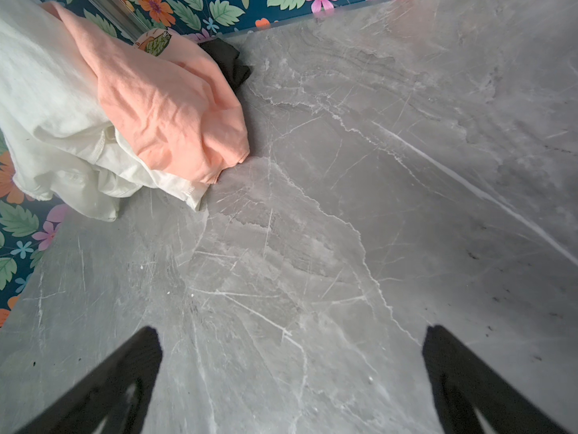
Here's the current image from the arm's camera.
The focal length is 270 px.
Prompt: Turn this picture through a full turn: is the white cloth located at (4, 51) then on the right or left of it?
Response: Left

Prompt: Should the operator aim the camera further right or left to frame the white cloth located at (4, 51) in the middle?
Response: Left

